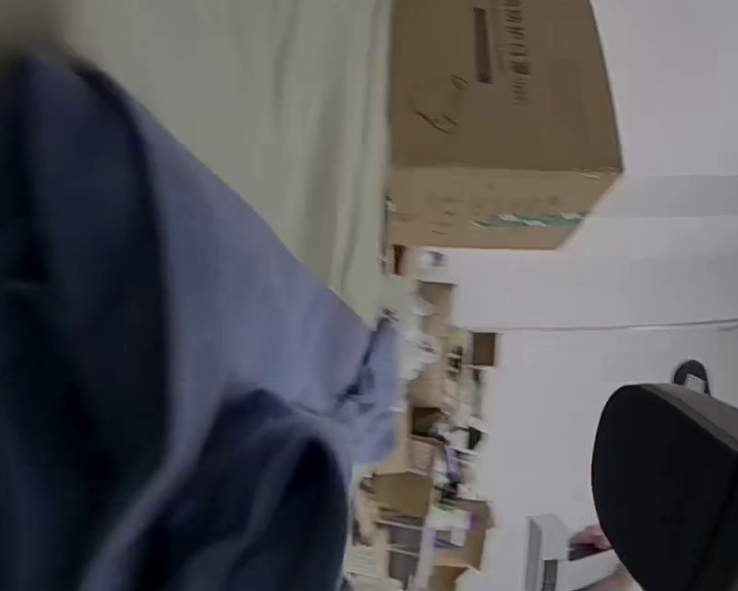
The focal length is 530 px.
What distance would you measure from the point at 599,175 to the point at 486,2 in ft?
1.585

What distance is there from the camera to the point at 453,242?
4.818ft

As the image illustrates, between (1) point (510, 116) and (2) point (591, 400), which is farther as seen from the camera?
(2) point (591, 400)

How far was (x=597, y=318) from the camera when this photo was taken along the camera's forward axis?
3.327 metres

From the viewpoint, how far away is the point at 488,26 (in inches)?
41.74

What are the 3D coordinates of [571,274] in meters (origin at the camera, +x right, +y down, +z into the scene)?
(1.319, -0.084, 3.353)

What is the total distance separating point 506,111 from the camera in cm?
101.5

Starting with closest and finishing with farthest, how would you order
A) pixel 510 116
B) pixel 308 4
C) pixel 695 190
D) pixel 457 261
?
pixel 308 4 → pixel 510 116 → pixel 695 190 → pixel 457 261

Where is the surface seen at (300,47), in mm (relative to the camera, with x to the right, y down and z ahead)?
(-51, -188, 370)

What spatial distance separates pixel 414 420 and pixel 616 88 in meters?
1.478

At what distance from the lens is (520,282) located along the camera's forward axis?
336.4 centimetres

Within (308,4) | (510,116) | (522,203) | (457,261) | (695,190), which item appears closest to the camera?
(308,4)

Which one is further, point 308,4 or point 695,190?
point 695,190

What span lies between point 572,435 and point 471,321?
3.881 ft

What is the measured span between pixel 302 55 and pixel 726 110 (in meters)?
2.053

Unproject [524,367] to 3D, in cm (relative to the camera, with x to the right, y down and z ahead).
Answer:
(108.7, 54.0, 368.3)

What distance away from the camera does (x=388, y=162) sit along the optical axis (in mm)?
1006

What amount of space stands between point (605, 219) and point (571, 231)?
1.366 m

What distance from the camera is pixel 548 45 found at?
1.039 m

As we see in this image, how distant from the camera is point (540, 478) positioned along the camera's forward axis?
3.597 metres

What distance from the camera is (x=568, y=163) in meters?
0.982

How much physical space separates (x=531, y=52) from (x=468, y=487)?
3.201 m

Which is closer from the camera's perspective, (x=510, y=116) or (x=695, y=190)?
(x=510, y=116)
